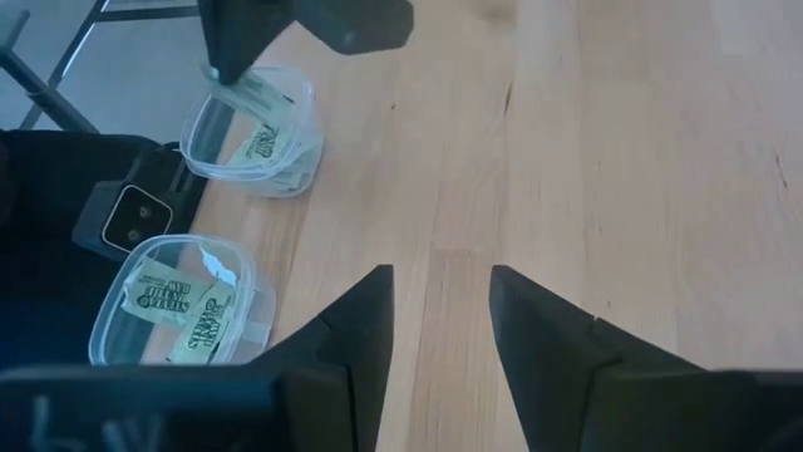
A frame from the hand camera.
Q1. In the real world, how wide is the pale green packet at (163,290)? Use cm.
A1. 4.4

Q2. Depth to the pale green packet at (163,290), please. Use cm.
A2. 24.3

